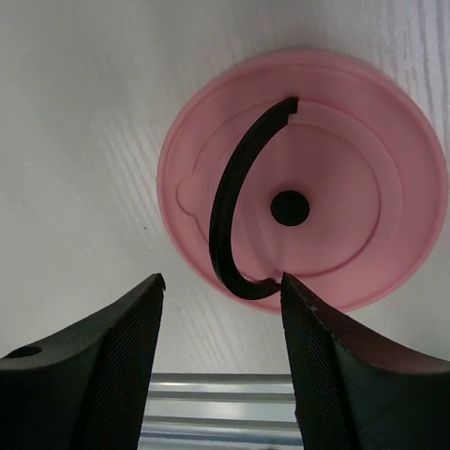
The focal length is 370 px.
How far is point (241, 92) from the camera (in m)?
0.14
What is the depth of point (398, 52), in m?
0.14
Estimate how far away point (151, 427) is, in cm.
30.3
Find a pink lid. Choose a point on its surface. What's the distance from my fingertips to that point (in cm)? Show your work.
Where the fingertips would meet: pixel (219, 278), depth ~ 14.9 cm
Pink lid: pixel (358, 150), depth ~ 14.0 cm
Ahead = object depth - fingertip depth = 14.0 - 14.9 = -0.9 cm
Right of the fingertips ~ 5.4 cm
Down from the fingertips ~ -5.0 cm
Straight-line distance = sqrt(ahead**2 + right**2 + down**2) = sqrt((-0.9)**2 + 5.4**2 + (-5.0)**2) = 7.4 cm
